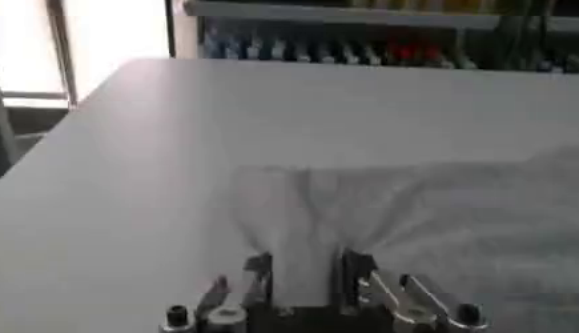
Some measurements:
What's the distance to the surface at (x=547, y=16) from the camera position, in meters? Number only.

1.14

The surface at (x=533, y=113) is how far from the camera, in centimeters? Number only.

44

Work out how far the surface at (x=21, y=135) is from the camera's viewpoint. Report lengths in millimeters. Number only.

2099

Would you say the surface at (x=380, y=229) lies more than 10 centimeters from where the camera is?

yes

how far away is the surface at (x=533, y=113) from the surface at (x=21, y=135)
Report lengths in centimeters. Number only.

227

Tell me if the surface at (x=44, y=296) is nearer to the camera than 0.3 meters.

yes

